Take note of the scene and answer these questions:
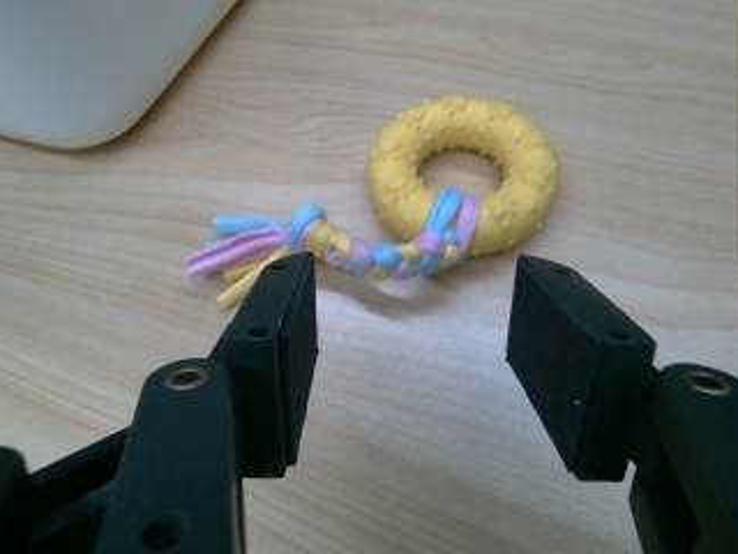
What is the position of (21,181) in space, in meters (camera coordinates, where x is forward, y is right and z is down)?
(0.216, -0.150, -0.041)

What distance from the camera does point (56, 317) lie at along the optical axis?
182 mm

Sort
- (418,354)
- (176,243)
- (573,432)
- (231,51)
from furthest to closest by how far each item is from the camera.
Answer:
(231,51) → (176,243) → (418,354) → (573,432)

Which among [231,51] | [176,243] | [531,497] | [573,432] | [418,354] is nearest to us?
[573,432]

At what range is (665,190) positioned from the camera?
0.187m

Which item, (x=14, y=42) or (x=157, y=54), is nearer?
(x=14, y=42)

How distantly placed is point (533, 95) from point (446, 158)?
0.174ft

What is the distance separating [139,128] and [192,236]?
0.070 meters

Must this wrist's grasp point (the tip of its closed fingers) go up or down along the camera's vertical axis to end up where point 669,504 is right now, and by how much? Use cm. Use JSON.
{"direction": "down", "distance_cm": 2.4}

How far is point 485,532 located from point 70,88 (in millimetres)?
207

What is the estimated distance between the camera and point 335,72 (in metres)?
0.233

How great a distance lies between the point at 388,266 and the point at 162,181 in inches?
4.40

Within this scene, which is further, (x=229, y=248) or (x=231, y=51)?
(x=231, y=51)

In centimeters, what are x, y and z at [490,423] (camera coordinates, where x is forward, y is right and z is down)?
(15.2, 3.7, 4.5)

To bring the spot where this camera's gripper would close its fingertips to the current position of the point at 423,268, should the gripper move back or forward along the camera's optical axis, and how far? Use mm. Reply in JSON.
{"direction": "forward", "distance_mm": 46}

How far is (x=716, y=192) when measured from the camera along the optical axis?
18.4 cm

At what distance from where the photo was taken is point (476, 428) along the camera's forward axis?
15.1 centimetres

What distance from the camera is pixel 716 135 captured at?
0.648ft

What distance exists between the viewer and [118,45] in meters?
0.192

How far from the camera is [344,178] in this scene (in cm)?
20.2

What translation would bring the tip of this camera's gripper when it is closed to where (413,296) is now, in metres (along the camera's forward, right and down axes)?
(0.062, 0.006, 0.000)

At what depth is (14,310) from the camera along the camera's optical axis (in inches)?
7.28

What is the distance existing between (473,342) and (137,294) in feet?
0.399

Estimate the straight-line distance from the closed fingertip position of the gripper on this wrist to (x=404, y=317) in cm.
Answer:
5.9

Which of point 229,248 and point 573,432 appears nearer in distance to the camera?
point 573,432

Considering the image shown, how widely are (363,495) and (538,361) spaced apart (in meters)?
0.079

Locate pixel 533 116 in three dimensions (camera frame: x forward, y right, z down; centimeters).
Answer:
(21.0, 7.0, -6.8)
